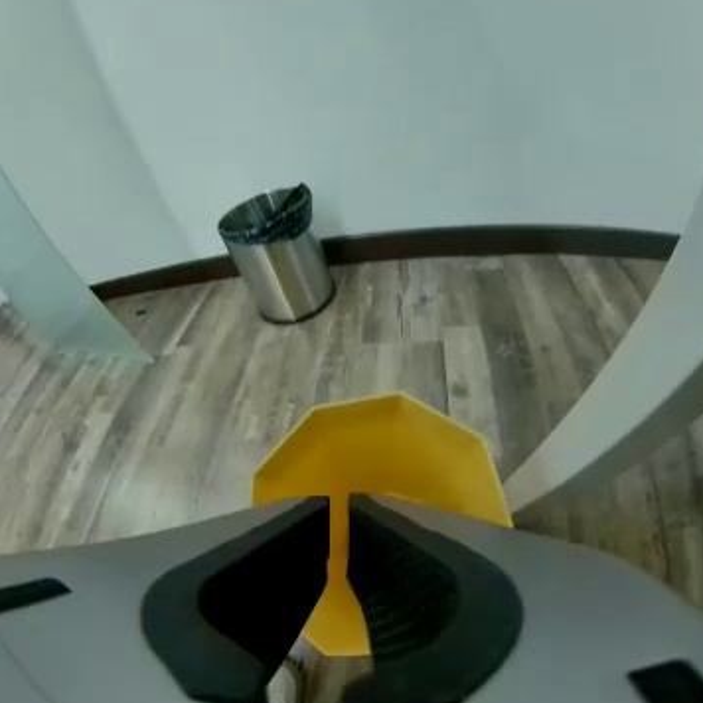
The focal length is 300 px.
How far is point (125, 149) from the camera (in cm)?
69.2
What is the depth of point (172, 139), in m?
0.676
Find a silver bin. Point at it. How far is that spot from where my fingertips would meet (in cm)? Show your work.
Where the fingertips would meet: pixel (324, 487), depth ≈ 10.7 cm
Silver bin: pixel (277, 253), depth ≈ 66.3 cm
Forward = object depth - fingertip depth = 66.3 - 10.7 = 55.6 cm
Right of the fingertips ≈ -14.5 cm
Down from the fingertips ≈ -27.0 cm
Straight-line distance = √(forward² + right² + down²) = √(55.6² + (-14.5)² + (-27.0)²) = 63.5 cm
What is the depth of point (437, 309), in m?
0.743
